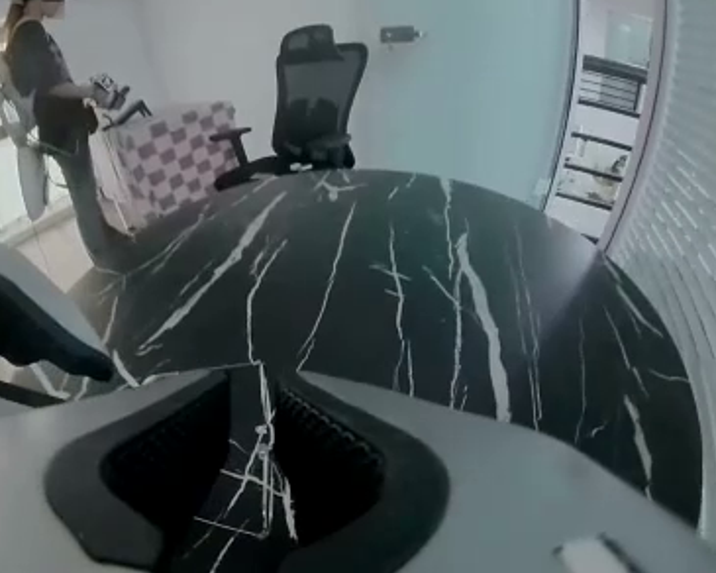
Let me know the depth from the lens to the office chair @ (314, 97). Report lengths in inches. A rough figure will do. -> It's 50 in away.
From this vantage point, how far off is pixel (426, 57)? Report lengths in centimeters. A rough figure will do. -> 125 cm or so.
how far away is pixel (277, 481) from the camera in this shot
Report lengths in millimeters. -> Maybe 207 mm.
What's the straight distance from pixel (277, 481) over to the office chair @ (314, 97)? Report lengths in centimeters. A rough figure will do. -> My estimate is 152 cm.
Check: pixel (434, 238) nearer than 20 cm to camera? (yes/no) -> no
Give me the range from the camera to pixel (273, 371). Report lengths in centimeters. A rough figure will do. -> It's about 27 cm away.
